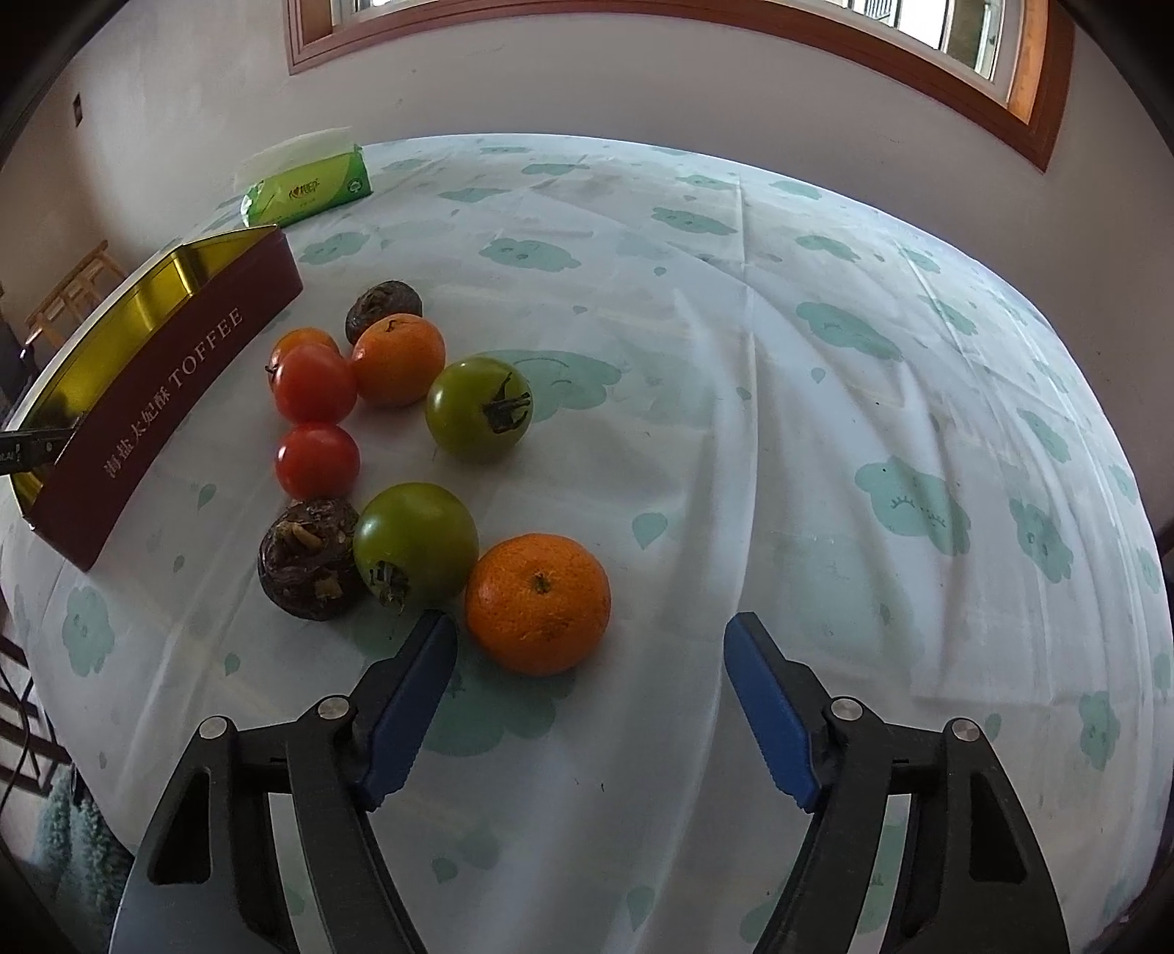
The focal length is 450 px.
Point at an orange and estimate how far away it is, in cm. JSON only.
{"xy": [536, 594], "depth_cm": 10.6}
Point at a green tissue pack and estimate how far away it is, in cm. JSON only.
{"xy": [312, 173], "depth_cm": 28.9}
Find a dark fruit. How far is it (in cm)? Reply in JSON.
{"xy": [307, 571], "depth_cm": 11.3}
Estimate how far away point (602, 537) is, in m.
0.146
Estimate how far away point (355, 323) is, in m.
0.181
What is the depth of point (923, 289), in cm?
28.6
